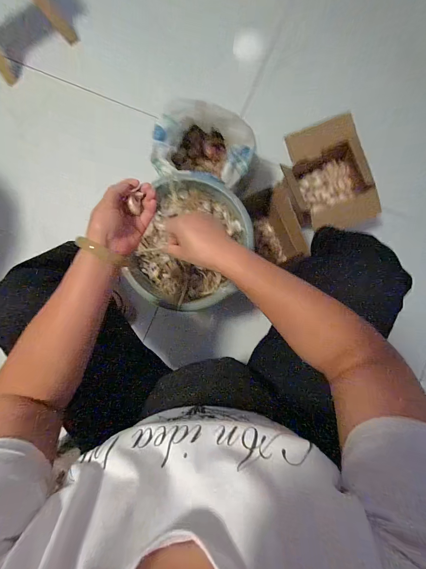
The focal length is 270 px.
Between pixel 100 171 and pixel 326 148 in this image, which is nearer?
pixel 326 148

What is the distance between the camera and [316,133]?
636mm

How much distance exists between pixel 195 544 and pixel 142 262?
49.4 cm

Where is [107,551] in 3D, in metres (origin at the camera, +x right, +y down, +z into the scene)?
(-0.069, 0.175, 0.174)

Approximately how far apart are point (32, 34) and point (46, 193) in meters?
0.473

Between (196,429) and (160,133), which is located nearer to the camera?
(196,429)

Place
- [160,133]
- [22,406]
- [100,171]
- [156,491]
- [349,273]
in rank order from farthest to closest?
[100,171], [160,133], [349,273], [22,406], [156,491]

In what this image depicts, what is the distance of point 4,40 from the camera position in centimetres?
75.5

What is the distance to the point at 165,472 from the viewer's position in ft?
0.742

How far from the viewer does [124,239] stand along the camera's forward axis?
354 millimetres

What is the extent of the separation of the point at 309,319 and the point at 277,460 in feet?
0.526

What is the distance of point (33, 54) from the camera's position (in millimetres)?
821

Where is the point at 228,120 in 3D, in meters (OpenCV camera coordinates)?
(0.037, -0.388, 0.630)

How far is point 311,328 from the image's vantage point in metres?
0.322

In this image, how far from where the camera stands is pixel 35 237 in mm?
1030

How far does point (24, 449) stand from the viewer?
0.234 m

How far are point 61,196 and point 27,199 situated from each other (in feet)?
0.408

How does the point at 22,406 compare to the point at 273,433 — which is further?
the point at 22,406

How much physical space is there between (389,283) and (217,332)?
51.8 centimetres

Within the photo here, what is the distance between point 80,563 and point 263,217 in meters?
0.747

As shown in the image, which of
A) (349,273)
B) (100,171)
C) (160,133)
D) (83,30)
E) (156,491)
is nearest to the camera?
(156,491)

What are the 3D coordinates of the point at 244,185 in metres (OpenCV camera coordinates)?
(0.090, -0.284, 0.758)

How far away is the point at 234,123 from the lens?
24.84 inches
